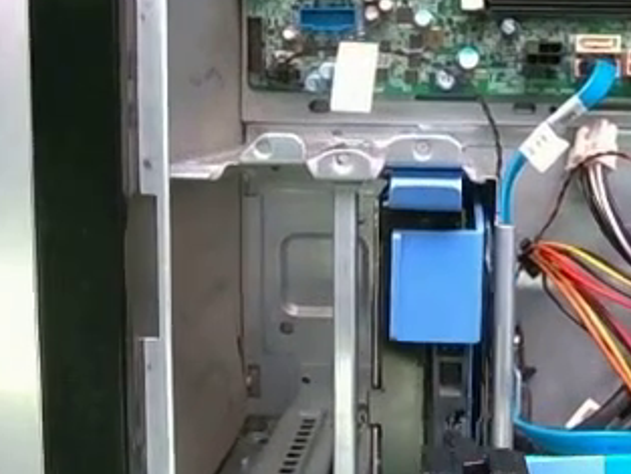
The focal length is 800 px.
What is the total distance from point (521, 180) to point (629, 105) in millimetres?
55

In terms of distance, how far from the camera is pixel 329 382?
357 mm

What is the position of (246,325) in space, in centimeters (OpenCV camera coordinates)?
(-2.9, 3.8, 35.7)

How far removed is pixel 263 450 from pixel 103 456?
0.131m

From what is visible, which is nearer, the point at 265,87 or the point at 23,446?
the point at 265,87

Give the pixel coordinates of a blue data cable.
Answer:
(601, 456)

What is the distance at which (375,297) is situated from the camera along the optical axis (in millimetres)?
196

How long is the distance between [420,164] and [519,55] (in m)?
0.150

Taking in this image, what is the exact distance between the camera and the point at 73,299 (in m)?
0.182

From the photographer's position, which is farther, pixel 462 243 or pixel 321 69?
pixel 321 69

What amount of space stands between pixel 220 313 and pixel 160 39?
0.528 feet

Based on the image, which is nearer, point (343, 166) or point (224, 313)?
point (343, 166)

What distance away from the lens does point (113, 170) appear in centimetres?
17.6

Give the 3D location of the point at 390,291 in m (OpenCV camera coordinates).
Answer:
(0.018, 0.012, 0.185)

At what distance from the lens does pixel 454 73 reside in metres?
0.311

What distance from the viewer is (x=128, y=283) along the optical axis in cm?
18.2

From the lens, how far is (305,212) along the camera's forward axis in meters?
0.348

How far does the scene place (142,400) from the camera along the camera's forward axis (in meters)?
0.189
